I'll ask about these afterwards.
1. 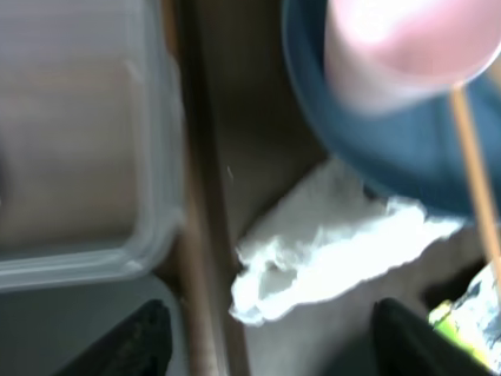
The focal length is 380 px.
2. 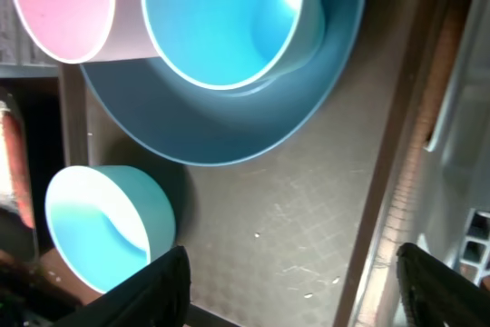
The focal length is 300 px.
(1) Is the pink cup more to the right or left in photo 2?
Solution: Left.
